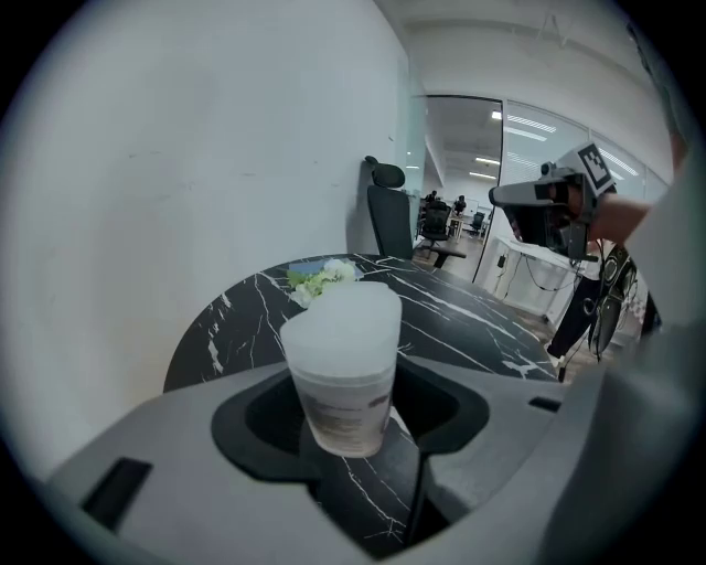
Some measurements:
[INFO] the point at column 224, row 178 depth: 0.32 metres.
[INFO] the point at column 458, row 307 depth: 0.38 metres.
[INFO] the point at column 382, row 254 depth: 0.86 metres.
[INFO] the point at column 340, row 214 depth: 0.79 metres.
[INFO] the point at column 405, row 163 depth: 1.18 metres.
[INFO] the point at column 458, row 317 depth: 0.35 metres.
